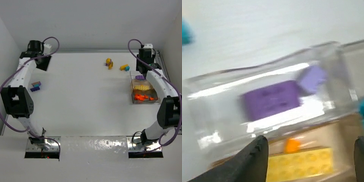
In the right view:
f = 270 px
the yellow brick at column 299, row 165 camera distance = 307 millimetres
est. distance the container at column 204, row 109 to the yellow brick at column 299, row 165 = 126 millimetres
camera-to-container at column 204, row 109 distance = 320 millimetres
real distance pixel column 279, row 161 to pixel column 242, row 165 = 214 millimetres
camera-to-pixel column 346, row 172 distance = 331 millimetres
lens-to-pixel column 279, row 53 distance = 339 millimetres
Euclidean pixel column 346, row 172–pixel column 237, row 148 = 138 millimetres
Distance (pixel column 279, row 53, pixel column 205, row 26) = 90 millimetres
